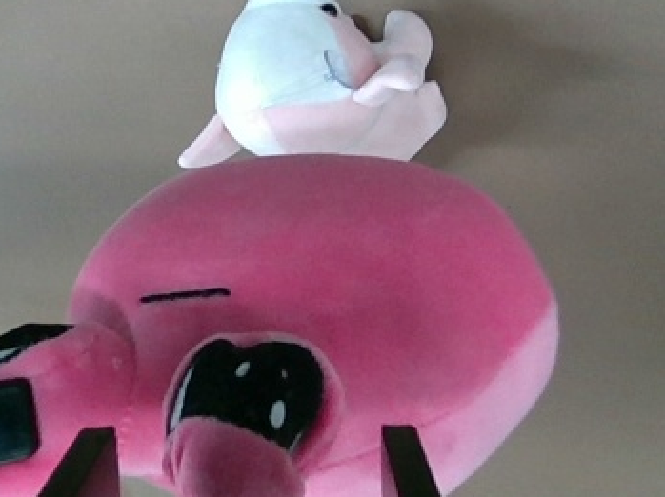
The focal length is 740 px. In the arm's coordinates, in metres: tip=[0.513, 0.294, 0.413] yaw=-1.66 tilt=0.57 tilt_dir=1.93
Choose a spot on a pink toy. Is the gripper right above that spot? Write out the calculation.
Pink toy: at (277, 309)
Spot straight below the gripper: (247, 457)
Gap right in the image ≈ -0.015 m (measured parallel to the ground, though from here the point appears right of the landing spot)
Gap up in the image ≈ 0.014 m
Image right, in the arm's axes = (cos(yaw), sin(yaw)) = (cos(-1.66), sin(-1.66)) = (-0.089, -0.996)
Image up, in the arm's axes = (-sin(yaw), cos(yaw)) = (0.996, -0.089)
Move = gap right × image right + gap up × image up = -0.015 × (-0.089, -0.996) + 0.014 × (0.996, -0.089) = (0.015, 0.014) m
Goal = tip + move = (0.513, 0.294) + (0.015, 0.014) = (0.528, 0.308) m
Distance to move = √(0.015² + 0.014²) = 0.021 m
Lined up (within 0.02 m)? 0.021 ≥ 0.02, so no
